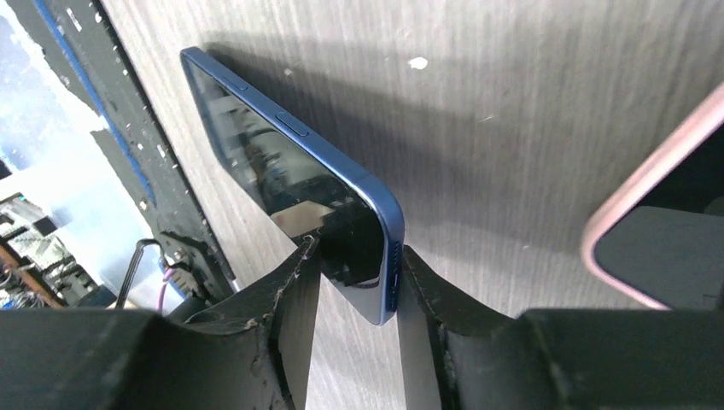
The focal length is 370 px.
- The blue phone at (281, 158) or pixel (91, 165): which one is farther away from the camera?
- pixel (91, 165)
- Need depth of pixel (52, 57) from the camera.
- 268 mm
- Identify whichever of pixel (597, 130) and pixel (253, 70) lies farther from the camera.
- pixel (253, 70)
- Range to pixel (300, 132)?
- 131 mm
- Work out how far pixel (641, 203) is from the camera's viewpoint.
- 104 mm
